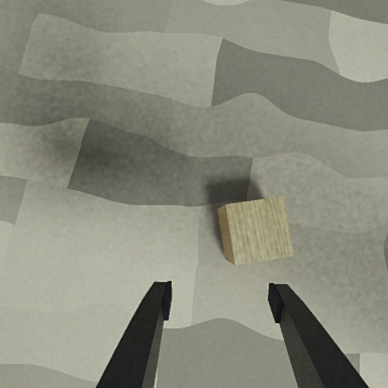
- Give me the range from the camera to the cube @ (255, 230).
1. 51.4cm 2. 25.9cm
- 2.
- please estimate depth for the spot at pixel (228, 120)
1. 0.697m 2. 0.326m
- 2.
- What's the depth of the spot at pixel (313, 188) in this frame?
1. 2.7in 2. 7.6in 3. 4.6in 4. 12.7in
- 4.
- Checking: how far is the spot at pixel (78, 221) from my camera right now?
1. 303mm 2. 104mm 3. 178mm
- 1.
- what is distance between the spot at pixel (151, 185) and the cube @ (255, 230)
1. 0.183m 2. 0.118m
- 2.
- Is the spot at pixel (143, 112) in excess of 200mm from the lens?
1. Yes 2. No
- 1.
